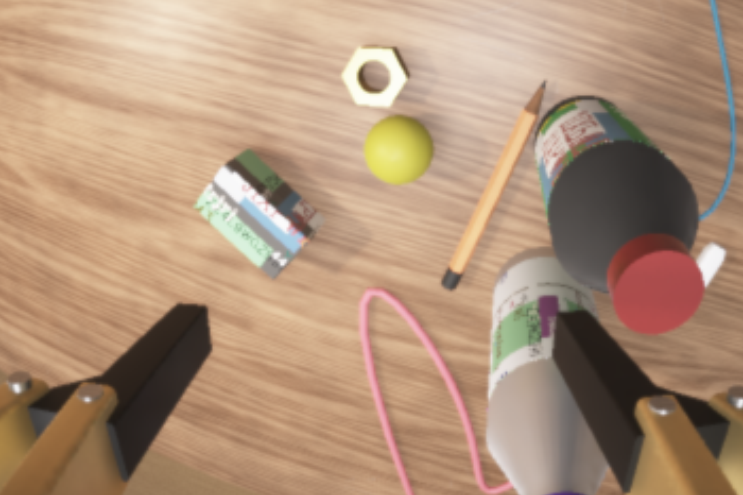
- closest to fingertips? the box at <260, 213> / the bottle at <542, 408>
- The bottle.
- What translation, sideways and vertical only, points the jaws at the bottle at <618, 213>, in mm?
- Right: 79 millimetres and up: 12 millimetres.
- Do we move right or left to line up with the pencil?
- Right.
- sideways offset the ball vs gripper
(in mm)
- Right: 3 millimetres.
- Is the nut left or right of the gripper, and by how much, in mm?
- Left: 19 millimetres.
- what's the in-plane offset to the point at <410, 455> from the tool tip's line
(in mm)
- Right: 10 millimetres and down: 244 millimetres.
- To line the tool tip up with the ball, do you move up or down in the image?
- Up.
